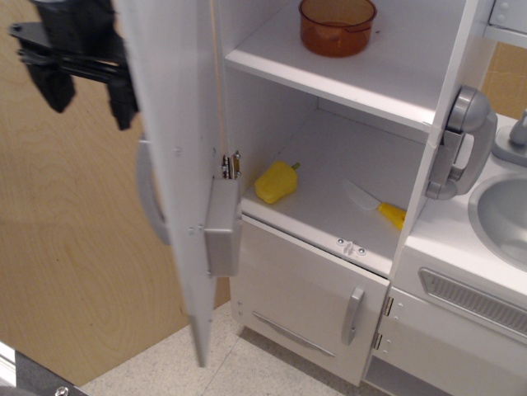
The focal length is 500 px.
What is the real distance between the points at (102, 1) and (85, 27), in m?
0.027
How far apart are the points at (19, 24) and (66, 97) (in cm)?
6.5
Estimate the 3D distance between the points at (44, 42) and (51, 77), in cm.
3.3
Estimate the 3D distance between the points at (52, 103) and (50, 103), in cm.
0.2
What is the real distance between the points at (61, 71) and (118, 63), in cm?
5.7
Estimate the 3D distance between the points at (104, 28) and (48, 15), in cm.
4.3
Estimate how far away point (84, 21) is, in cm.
32.0
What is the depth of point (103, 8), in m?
0.340
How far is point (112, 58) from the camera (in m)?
0.342
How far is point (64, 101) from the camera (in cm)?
39.9
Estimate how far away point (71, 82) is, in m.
0.402
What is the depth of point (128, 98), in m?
0.360
